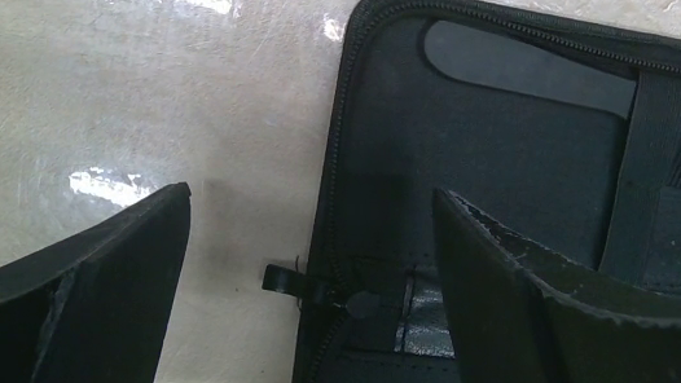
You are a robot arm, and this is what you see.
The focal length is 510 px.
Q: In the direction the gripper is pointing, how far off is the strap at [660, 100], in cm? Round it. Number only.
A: 3
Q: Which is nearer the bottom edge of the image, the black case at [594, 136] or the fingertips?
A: the fingertips
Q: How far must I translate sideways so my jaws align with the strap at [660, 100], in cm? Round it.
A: 12 right
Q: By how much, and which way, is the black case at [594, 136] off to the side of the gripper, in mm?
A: 93 right
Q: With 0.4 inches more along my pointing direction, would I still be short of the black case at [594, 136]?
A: yep
